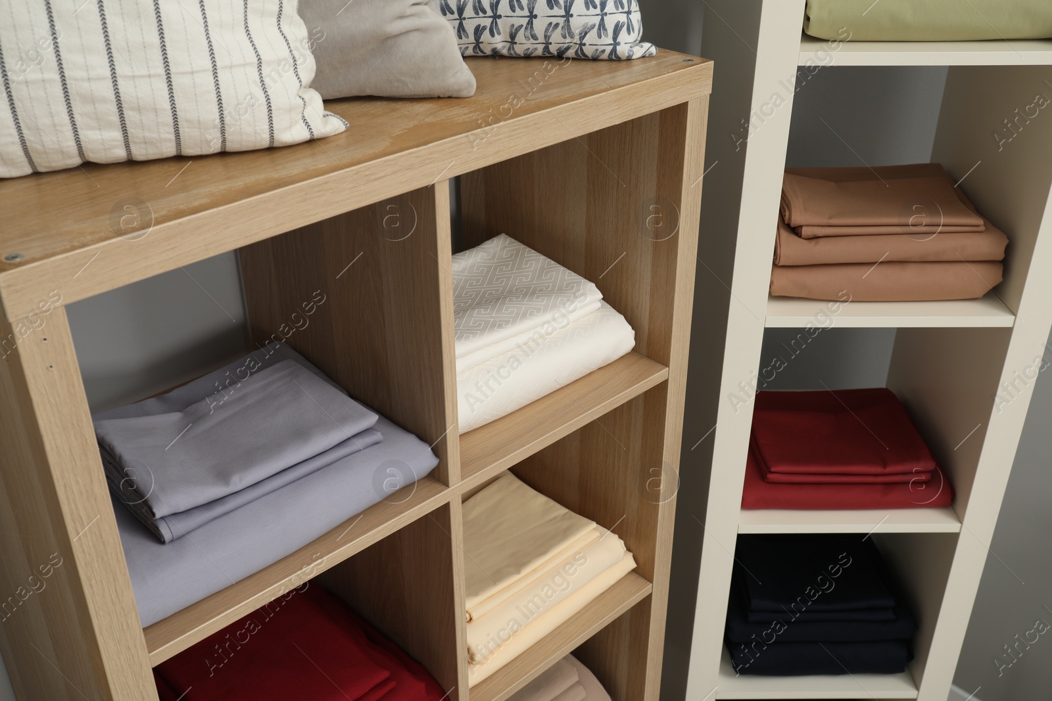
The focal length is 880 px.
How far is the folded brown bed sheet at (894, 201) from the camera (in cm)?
130.7
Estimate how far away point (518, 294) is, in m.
1.183
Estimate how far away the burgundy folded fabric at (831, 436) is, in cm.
155.1
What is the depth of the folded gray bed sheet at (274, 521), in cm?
86.1
